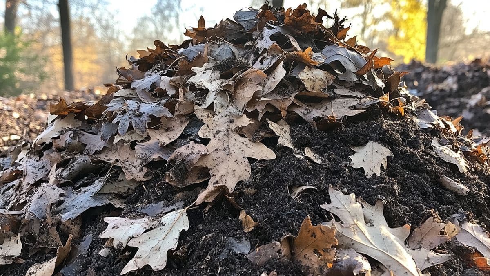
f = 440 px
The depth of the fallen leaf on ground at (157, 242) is 58.1 cm.
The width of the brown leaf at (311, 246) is 6.6 cm.
